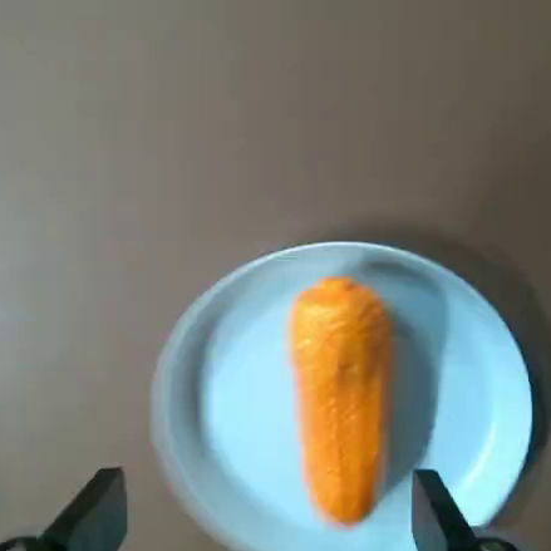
> Toward which side of the frame must the blue plate near column 226, row 438 be moved to get to the orange corn? Say left or right.
right
> Is the orange corn wider than 2.4 inches across?
no
> Relative to the photo, should the blue plate near column 226, row 438 be pushed down or up so it arrives at the orange corn?
up
